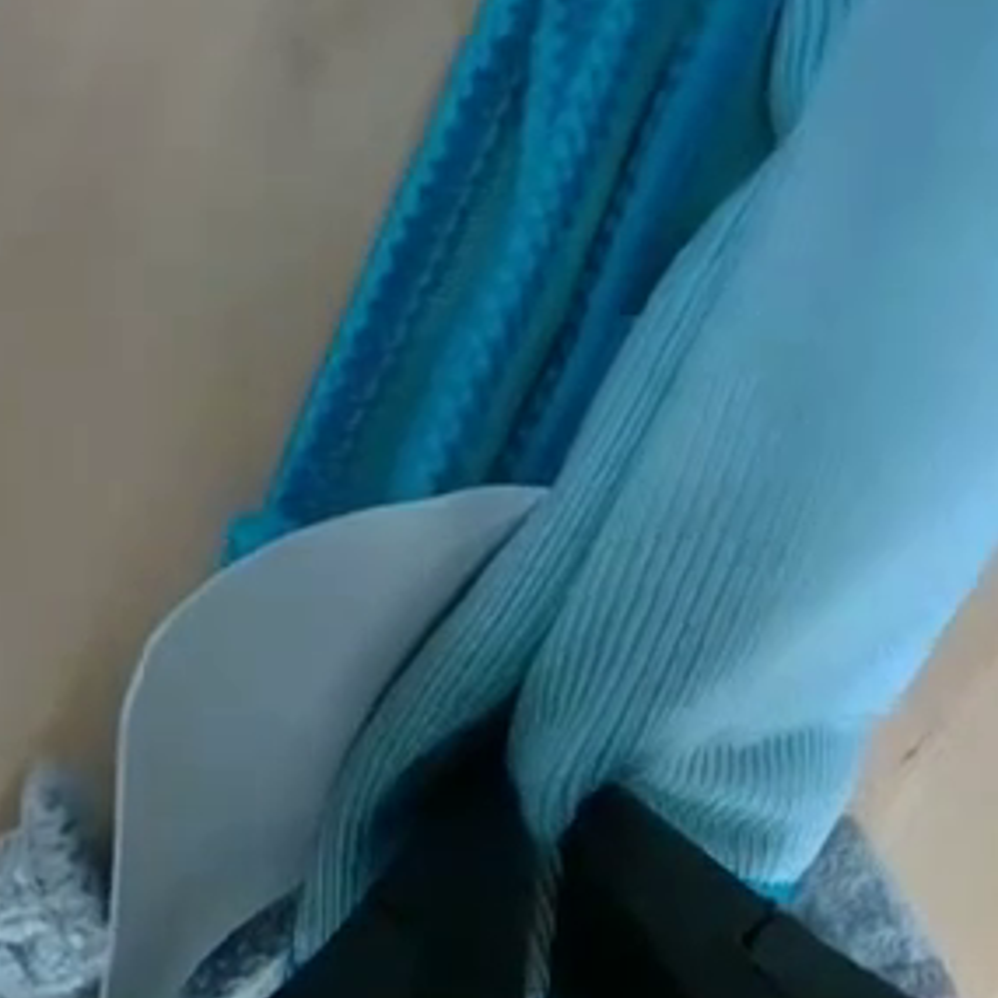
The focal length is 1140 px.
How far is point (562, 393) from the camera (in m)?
0.099
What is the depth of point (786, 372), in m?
0.091
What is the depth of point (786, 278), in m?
0.090
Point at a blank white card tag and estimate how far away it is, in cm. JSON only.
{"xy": [278, 649], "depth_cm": 9.4}
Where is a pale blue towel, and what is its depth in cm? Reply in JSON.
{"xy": [901, 295], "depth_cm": 9.3}
